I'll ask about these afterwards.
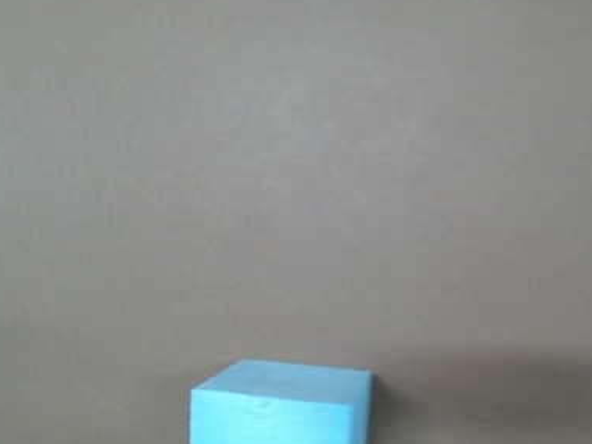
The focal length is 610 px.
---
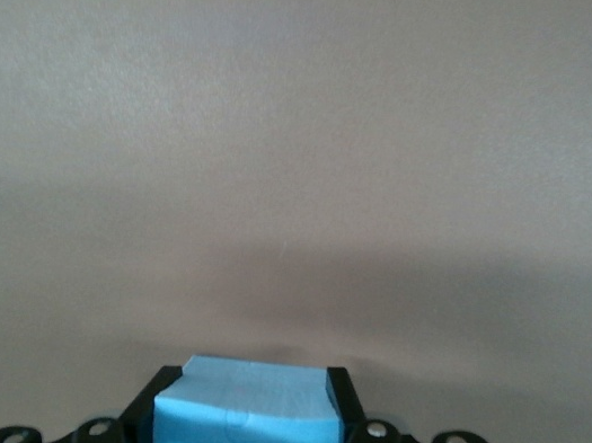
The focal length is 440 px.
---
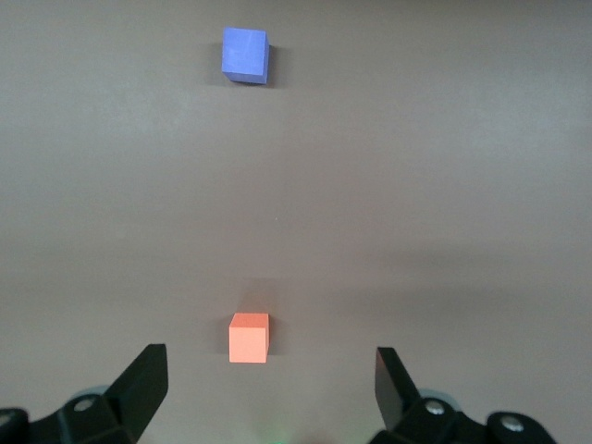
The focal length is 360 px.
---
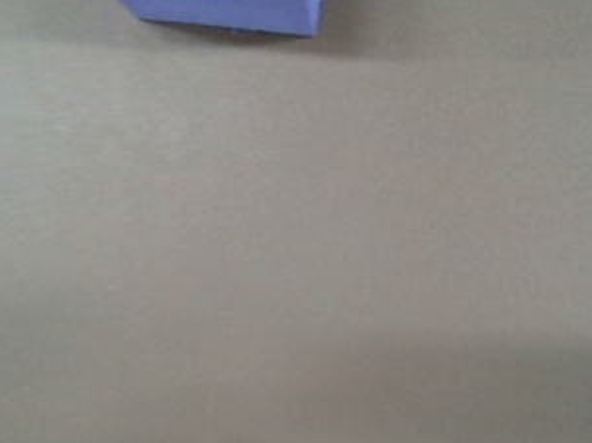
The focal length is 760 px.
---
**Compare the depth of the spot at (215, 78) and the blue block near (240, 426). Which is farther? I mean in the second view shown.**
The spot at (215, 78).

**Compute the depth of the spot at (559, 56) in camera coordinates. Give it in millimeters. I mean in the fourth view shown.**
238 millimetres.

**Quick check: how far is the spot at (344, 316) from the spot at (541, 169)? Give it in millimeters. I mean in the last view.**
78 millimetres.

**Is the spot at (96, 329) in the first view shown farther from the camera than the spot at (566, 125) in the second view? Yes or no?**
Yes.

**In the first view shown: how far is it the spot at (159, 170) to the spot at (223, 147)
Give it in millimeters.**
33 millimetres.

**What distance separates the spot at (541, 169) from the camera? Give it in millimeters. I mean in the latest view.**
238 millimetres.

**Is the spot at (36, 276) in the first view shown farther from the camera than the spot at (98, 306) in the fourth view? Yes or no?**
Yes.

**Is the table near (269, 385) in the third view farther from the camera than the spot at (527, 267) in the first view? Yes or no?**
Yes.

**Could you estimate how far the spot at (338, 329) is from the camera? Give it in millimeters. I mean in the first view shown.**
269 millimetres.

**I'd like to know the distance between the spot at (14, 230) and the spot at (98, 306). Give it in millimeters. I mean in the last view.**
38 millimetres.

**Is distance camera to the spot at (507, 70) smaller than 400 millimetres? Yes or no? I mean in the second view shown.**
Yes.

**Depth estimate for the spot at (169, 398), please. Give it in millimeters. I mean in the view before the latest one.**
671 millimetres.

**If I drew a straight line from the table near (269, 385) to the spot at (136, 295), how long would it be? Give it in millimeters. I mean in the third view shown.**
293 millimetres.

